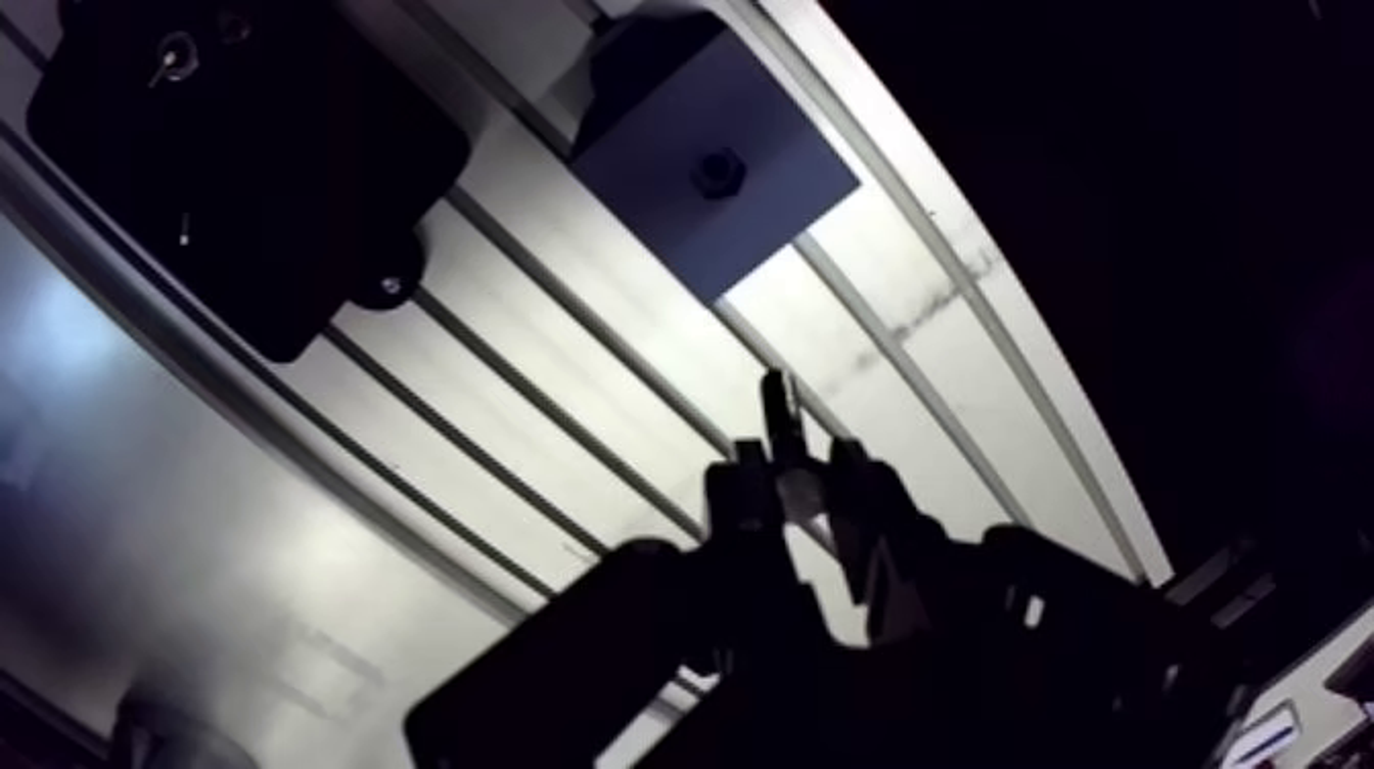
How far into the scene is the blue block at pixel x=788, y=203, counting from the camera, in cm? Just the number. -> 27.0
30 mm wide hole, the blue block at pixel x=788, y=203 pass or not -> No.
